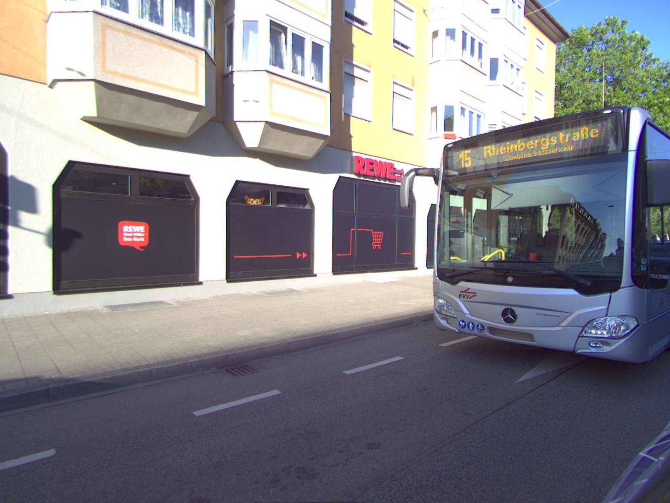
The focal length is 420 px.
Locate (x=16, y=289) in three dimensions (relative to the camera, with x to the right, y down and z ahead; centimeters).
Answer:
(-567, 65, 718)

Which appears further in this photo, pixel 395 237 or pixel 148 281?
pixel 395 237

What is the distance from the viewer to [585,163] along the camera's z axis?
4757 millimetres

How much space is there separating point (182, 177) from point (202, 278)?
7.55ft

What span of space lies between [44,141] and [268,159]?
5.03 meters

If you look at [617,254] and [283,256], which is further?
[283,256]

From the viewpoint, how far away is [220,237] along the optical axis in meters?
10.0

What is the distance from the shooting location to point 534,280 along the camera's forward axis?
16.2 ft

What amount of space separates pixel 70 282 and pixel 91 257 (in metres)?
0.58

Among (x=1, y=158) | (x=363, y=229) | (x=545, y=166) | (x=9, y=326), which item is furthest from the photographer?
(x=363, y=229)

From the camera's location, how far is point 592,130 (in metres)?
4.72

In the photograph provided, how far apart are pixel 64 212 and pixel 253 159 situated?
4.48 metres

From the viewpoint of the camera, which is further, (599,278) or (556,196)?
(556,196)

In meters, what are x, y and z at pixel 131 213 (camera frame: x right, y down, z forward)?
(-4.30, -0.78, 8.60)

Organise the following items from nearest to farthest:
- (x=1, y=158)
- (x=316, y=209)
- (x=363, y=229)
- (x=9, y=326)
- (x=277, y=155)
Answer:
(x=9, y=326) → (x=1, y=158) → (x=277, y=155) → (x=316, y=209) → (x=363, y=229)

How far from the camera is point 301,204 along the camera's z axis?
12.5m

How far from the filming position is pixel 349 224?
13.2 metres

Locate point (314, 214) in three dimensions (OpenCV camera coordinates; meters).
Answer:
(-0.61, -1.03, 12.17)

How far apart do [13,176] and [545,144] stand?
8433mm

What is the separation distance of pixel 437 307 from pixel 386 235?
28.5ft

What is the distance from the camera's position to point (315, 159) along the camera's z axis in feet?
39.6

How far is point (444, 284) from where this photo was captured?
231 inches

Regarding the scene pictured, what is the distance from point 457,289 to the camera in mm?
5686
